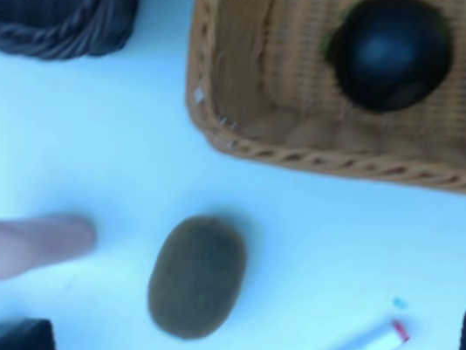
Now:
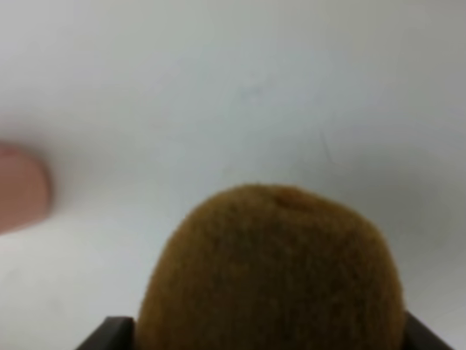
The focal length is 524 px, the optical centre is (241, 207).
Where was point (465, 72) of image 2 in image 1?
[277, 168]
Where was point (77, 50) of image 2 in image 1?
[97, 159]
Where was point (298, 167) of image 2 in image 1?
[205, 213]
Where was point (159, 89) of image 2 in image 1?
[137, 177]
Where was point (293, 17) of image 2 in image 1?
[199, 145]
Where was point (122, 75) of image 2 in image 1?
[119, 171]
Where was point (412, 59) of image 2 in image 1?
[254, 163]
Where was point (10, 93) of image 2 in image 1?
[63, 180]
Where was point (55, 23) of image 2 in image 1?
[87, 147]
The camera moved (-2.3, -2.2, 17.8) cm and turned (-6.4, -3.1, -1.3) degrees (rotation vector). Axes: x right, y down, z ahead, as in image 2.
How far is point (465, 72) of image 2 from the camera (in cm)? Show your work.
In image 1: (277, 168)
Lens distortion: small
Corrected for the turn = (277, 168) rotated by (6.4, 3.1, 1.3) degrees = (308, 109)
Parallax in x = 308 - 465 = -157 px
Pixels from centre = 308 - 241 = 67 px
Depth = (focal length × move right - pixels from centre × move ahead) / parallax = (524 × (-2.3) - 67 × 17.8) / (-157) = (-1205.2 - 1192.6) / (-157) = -2397.8 / (-157) = 15.3 cm
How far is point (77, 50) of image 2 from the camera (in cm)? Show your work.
In image 1: (97, 159)
Lens distortion: small
Corrected for the turn = (97, 159) rotated by (6.4, 3.1, 1.3) degrees = (127, 97)
Parallax in x = 127 - 77 = 50 px
Pixels from centre = 127 - 241 = -114 px
Depth = (focal length × move right - pixels from centre × move ahead) / parallax = (524 × (-2.3) - (-114) × 17.8) / 50 = (-1205.2 - (-2029.2)) / 50 = 824 / 50 = 16.5 cm
